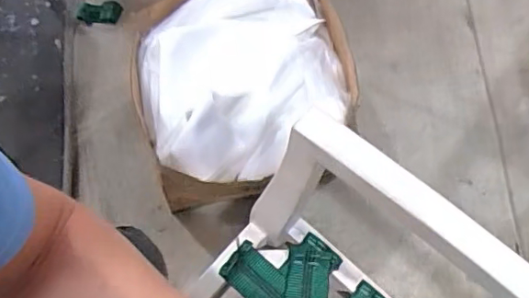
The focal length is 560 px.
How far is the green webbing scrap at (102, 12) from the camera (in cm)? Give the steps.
Opposite edges: (77, 12), (122, 11)
Physical size: about 10.0 cm
Apparent size = sqrt((122 - 77)^2 + (12 - 11)^2) = 45 px
Depth = focal length * physical size / apparent size = 560 * 10.0 / 45 = 124.4 cm
